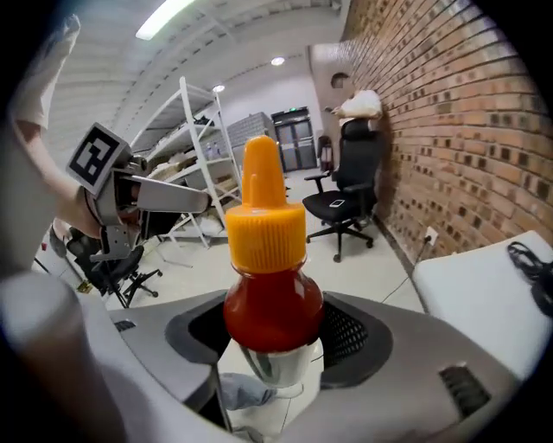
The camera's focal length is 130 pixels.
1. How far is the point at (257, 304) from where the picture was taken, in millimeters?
The z-distance from the camera to the point at (257, 304) is 67 mm.
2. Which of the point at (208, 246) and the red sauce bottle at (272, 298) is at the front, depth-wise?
The point at (208, 246) and the red sauce bottle at (272, 298) differ in depth, and the closer of them is the red sauce bottle at (272, 298).
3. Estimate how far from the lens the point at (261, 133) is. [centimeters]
The distance between the lens and the point at (261, 133) is 217.0 cm.
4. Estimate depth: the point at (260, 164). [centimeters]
The point at (260, 164) is at a depth of 6.3 cm.
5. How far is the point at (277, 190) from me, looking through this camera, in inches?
The depth of the point at (277, 190) is 2.6 in.
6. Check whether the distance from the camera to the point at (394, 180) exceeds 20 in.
yep
